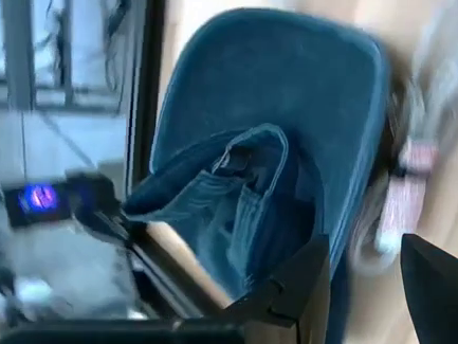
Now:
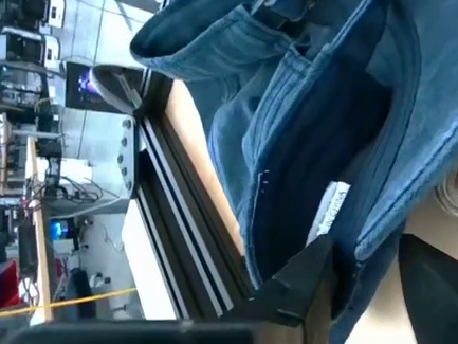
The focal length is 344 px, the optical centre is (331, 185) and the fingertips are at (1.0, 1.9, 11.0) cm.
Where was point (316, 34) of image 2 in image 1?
[257, 171]
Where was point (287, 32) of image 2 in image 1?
[238, 175]
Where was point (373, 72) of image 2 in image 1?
[299, 196]
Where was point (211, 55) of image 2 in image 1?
[189, 204]
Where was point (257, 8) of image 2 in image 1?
[215, 169]
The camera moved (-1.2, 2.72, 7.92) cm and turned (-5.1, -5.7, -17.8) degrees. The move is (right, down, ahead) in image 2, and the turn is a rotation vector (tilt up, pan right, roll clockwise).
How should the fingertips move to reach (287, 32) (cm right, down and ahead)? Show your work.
Match in image 1: (238, 175)
Lens distortion: small
With the camera's turn undone = (238, 175) rotated by (5.1, 5.7, 17.8) degrees = (285, 123)
Shift in y = 123 − 32 = 91 px
Pixels from centre = 123 − 185 = -62 px
Depth = (focal length × move down − pixels from centre × move ahead) / shift = (344 × 2.72 − (-62) × 7.92) / 91 = (935.68 − (-491.04)) / 91 = 1426.72 / 91 = 15.7 cm
Right of the camera = (x − centre x) × depth / focal length = (287 − 331) × 15.7 / 344 = -2.0 cm
Down from the camera = (y − centre y) × depth / focal length = (32 − 185) × 15.7 / 344 = -7.0 cm
From the fingertips = (right, down, depth) − fingertips = (-2.0, -7.0, 15.7) − (1.0, 1.9, 11.0) = (-3.0, -8.9, 4.7) cm
Between the fingers? no
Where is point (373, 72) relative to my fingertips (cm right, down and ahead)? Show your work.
Match in image 1: (299, 196)
Lens distortion: small
With the camera's turn undone = (299, 196) rotated by (5.1, 5.7, 17.8) degrees = (336, 161)
Shift in y = 161 − 72 = 89 px
Pixels from centre = 161 − 185 = -24 px
Depth = (focal length × move down − pixels from centre × move ahead) / shift = (344 × 2.72 − (-24) × 7.92) / 89 = (935.68 − (-190.08)) / 89 = 1125.76 / 89 = 12.6 cm
Right of the camera = (x − centre x) × depth / focal length = (373 − 331) × 12.6 / 344 = 1.5 cm
Down from the camera = (y − centre y) × depth / focal length = (72 − 185) × 12.6 / 344 = -4.1 cm
From the fingertips = (right, down, depth) − fingertips = (1.5, -4.1, 12.6) − (1.0, 1.9, 11.0) = (0.5, -6.0, 1.6) cm
Between the fingers? no
